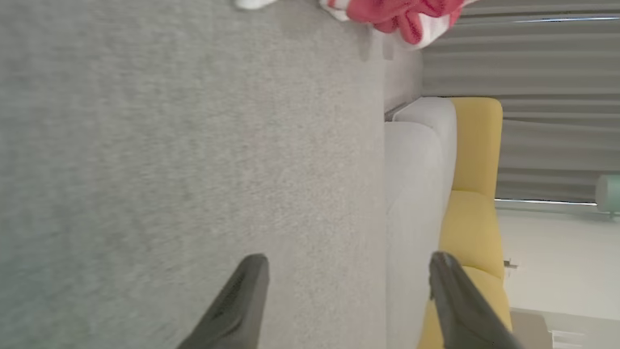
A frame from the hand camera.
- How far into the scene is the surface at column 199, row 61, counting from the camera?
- About 13.0 centimeters.
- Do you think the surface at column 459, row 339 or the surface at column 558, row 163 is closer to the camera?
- The surface at column 459, row 339.
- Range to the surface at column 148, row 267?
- About 11.3 centimeters.
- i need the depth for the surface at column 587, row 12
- About 306.9 centimeters.
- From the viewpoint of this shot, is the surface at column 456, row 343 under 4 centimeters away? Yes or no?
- No.
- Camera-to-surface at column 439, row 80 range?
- About 357.4 centimeters.
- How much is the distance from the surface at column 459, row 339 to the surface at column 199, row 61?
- About 10.8 centimeters.
